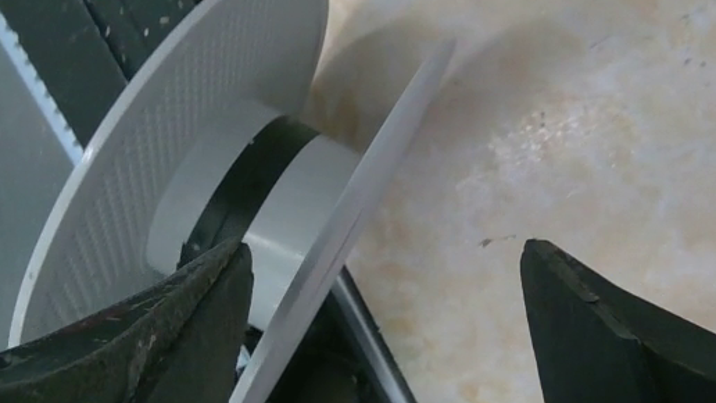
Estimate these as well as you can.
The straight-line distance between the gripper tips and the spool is 9 cm.
